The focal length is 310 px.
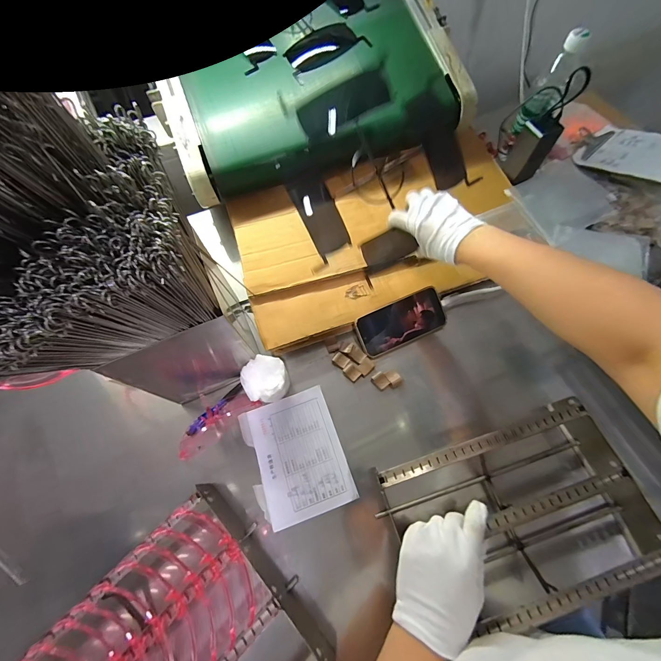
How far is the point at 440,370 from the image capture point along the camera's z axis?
2.493 feet

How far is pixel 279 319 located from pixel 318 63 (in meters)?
0.545

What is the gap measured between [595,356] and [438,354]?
44.0cm

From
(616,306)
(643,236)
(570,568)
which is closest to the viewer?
(616,306)

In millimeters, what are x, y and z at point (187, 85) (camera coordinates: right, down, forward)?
(-280, -480, 607)

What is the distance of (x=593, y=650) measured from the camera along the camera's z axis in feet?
0.672

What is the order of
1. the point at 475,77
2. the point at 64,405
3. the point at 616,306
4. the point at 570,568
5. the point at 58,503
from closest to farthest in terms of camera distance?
1. the point at 616,306
2. the point at 570,568
3. the point at 58,503
4. the point at 64,405
5. the point at 475,77

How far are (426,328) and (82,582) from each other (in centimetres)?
64.8

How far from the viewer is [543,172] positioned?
663 mm

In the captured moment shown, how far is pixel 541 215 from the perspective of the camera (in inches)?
25.07

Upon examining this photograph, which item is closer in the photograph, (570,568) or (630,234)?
(570,568)

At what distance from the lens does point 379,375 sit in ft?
1.713

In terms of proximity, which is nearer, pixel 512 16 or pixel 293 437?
pixel 293 437

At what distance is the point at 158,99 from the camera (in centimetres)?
60.0

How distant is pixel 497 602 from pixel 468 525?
22.2cm

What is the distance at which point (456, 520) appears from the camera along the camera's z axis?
0.364 m

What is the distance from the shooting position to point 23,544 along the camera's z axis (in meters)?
0.435

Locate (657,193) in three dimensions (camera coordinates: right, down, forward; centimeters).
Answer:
(63.9, -26.9, 60.7)

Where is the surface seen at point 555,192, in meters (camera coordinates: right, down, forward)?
(0.448, -0.276, 0.618)

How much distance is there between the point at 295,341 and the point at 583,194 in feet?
2.085

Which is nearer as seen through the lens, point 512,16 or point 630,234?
point 630,234

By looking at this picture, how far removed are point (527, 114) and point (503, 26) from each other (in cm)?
35.7

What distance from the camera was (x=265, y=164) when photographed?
0.593m
